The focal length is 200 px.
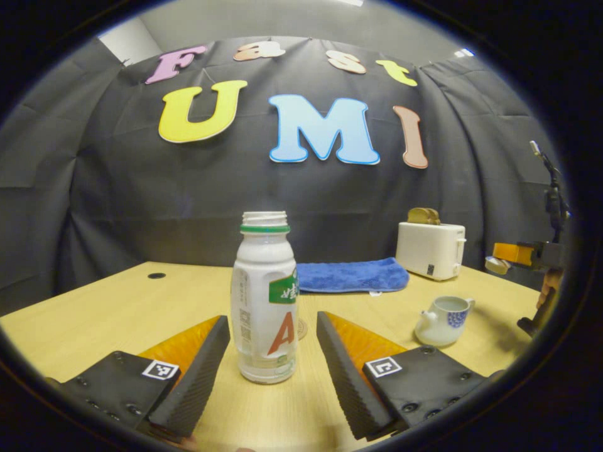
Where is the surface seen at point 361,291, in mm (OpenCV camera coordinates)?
(146, 172, 438)

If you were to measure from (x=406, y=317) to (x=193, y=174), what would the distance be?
0.73 metres

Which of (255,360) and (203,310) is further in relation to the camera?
(203,310)

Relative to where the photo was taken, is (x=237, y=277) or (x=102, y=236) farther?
(x=102, y=236)

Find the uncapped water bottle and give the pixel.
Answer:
(265,301)

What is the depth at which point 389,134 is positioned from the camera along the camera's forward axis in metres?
0.65

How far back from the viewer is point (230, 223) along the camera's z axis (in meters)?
0.60

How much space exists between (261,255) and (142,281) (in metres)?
0.52

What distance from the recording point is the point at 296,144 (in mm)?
591

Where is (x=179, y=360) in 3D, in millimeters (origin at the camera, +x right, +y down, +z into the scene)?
(-60, 81, 68)

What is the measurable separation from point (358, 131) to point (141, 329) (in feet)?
2.76

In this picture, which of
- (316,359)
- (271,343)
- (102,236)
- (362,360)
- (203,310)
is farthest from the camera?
(102,236)

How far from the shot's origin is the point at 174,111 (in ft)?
1.79

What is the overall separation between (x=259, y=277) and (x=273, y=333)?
60mm

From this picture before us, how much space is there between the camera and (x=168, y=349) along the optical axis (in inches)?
2.90

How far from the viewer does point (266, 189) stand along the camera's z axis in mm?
600

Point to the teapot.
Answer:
(443,320)

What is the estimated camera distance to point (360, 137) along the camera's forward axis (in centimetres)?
61.5

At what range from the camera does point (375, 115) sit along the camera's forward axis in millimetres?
632
